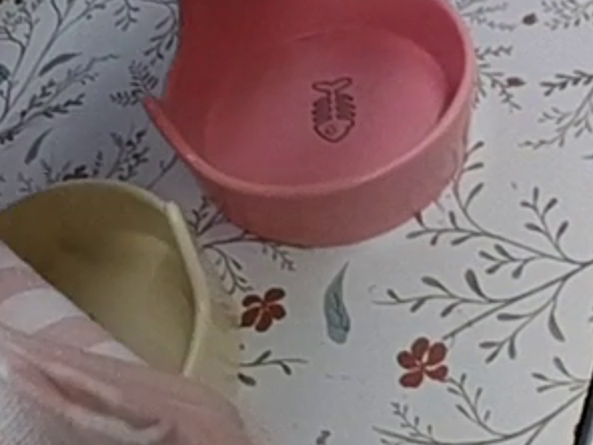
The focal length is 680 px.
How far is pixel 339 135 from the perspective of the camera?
27.8 centimetres

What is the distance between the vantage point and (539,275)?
0.774ft

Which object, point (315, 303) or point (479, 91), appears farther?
point (479, 91)

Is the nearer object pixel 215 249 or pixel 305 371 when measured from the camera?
pixel 305 371

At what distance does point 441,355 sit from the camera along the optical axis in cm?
22.8

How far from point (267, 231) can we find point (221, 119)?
0.064m

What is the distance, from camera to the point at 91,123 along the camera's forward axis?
0.333 meters

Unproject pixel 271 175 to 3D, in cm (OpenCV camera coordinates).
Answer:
(-1.0, -1.9, 27.5)

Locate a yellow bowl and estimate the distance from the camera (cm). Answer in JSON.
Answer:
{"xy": [113, 275], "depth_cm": 26.4}

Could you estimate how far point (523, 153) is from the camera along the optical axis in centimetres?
26.6

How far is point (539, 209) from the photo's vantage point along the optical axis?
251 millimetres

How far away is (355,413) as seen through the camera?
0.735ft

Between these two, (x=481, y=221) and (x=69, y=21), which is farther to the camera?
(x=69, y=21)

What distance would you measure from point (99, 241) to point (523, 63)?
0.202 meters

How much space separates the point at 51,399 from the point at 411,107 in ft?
0.731

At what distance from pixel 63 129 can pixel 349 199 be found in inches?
6.94

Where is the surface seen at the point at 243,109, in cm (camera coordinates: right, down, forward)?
(-2.3, -5.0, 29.7)

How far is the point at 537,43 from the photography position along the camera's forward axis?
297 millimetres
